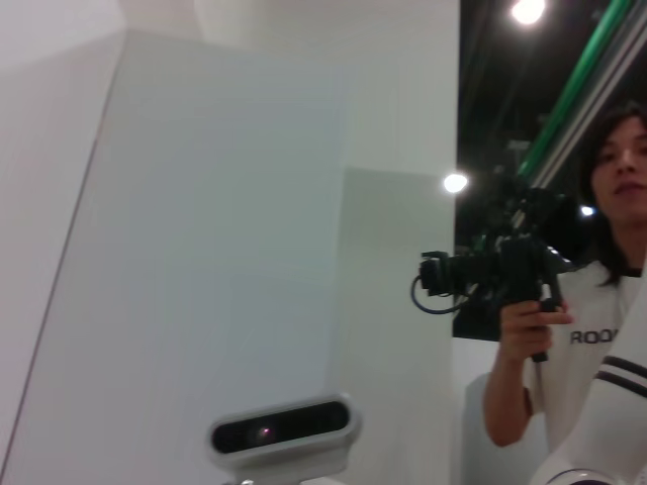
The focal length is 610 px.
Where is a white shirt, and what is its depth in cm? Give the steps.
Pixel: (558, 383)
Edges: (538, 411), (606, 270)
Apparent size = sqrt((606 - 538)**2 + (411 - 270)**2) = 157 px
True size ~ 29.4 cm
Distance = focal length * true size / apparent size = 610 * 29.4 / 157 = 114.2 cm
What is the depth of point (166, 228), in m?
0.93
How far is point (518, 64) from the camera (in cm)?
415.2
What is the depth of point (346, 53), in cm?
222.3
